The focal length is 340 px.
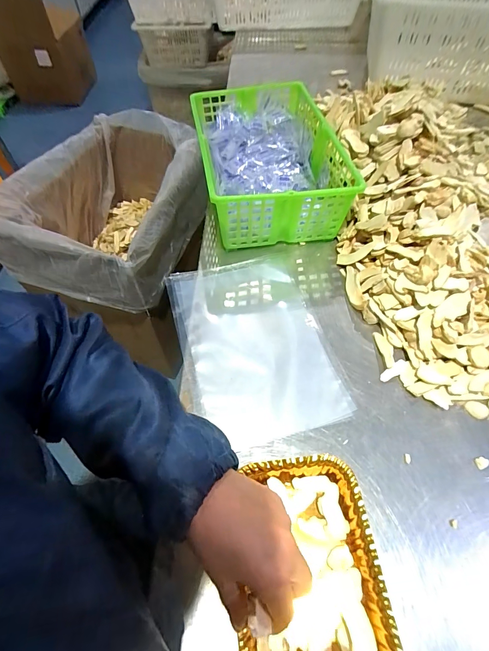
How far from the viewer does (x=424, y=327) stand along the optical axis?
0.418 metres

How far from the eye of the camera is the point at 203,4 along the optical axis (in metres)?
1.441

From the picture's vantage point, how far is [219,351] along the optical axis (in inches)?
16.93

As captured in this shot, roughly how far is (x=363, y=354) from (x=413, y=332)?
0.068 metres

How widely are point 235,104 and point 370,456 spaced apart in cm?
64.7

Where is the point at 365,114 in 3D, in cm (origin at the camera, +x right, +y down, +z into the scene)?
(20.6, -35.8, 56.9)

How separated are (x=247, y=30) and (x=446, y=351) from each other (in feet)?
3.767

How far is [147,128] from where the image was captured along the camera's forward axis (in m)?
1.060

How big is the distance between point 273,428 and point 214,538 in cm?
15.7

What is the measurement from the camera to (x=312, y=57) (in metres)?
0.985

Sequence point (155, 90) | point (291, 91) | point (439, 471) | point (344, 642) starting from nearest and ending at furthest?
point (344, 642)
point (439, 471)
point (291, 91)
point (155, 90)

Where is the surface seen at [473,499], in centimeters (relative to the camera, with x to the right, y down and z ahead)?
(23.2, 17.7, 34.0)

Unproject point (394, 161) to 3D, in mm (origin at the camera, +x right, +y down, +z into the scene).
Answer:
(222, -242, 496)

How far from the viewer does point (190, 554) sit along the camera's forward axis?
30.7cm

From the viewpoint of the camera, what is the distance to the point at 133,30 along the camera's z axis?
1.883 m

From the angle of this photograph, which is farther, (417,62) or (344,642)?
(417,62)

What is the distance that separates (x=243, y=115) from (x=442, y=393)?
59.5cm

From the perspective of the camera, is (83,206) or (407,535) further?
(83,206)

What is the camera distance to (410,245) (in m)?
0.469

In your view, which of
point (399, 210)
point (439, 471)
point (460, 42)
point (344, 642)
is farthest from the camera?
point (460, 42)

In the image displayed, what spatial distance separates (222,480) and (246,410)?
136mm

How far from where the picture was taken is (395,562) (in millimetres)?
311

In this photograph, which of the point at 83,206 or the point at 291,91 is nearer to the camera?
the point at 291,91
